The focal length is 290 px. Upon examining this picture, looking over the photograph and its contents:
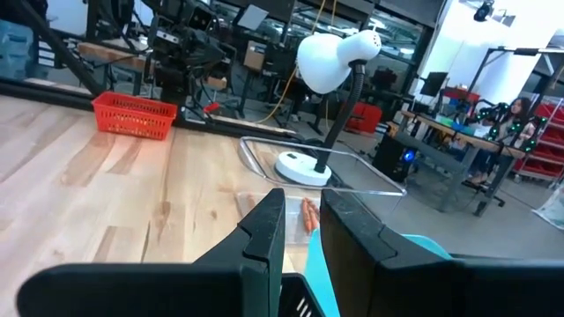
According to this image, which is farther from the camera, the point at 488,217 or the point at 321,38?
the point at 488,217

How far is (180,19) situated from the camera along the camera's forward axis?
0.577m

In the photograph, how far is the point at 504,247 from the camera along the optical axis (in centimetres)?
269.6

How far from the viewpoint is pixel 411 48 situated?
4.948 meters

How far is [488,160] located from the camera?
3355 mm

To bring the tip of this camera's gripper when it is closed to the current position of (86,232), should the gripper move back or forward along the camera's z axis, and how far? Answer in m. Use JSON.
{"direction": "forward", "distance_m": 0.207}

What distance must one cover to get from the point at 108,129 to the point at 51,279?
0.626 m

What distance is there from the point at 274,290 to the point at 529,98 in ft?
13.824

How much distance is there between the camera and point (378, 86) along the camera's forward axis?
5.095 metres

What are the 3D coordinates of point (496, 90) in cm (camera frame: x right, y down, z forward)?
(303.6, -92.4, 397.0)

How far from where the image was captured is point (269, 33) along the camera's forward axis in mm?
4294

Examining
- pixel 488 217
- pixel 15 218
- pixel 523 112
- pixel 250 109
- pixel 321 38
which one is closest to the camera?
pixel 15 218

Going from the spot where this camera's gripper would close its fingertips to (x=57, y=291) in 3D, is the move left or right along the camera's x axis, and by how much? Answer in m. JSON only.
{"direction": "left", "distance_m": 0.037}

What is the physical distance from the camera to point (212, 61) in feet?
1.846

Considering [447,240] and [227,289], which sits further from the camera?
[447,240]

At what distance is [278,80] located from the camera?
170.73 inches

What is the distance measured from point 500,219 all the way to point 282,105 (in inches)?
129.96

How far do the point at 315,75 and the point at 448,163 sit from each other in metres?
3.186

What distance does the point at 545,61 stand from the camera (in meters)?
3.615

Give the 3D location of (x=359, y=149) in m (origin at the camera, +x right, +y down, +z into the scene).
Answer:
(1.211, -0.107, 4.325)

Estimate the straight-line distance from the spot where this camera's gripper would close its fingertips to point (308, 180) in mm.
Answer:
485

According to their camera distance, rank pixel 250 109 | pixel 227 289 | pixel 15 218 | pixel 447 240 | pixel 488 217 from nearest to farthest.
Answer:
pixel 227 289 → pixel 15 218 → pixel 447 240 → pixel 488 217 → pixel 250 109

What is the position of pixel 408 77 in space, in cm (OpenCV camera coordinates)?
(227.9, -138.7, 504.9)

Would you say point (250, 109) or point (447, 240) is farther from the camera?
point (250, 109)

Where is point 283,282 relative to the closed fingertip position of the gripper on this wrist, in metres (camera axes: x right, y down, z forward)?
(-0.007, 0.096, 0.152)

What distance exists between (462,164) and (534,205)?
7.482ft

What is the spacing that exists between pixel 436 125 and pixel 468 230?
44.36 inches
